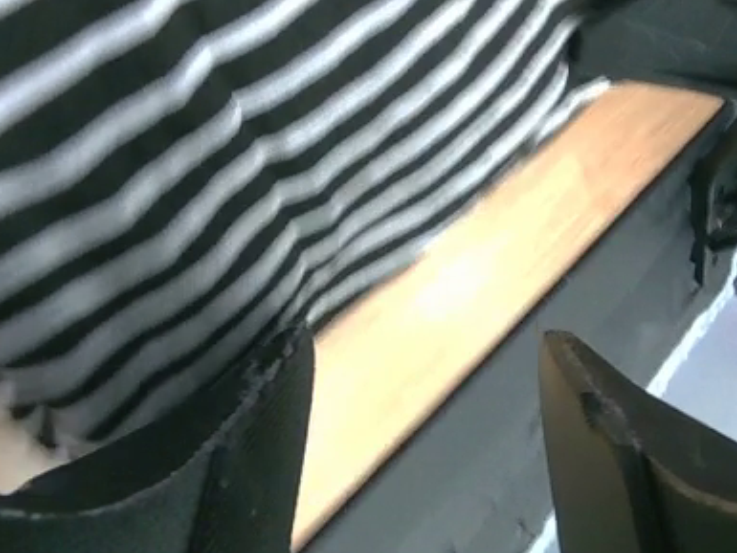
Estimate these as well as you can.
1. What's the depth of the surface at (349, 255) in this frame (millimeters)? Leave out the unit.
165
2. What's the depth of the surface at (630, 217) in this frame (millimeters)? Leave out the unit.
274
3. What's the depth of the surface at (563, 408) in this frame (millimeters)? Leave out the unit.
115
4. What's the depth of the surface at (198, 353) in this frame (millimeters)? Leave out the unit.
141
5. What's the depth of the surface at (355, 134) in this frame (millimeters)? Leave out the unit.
149
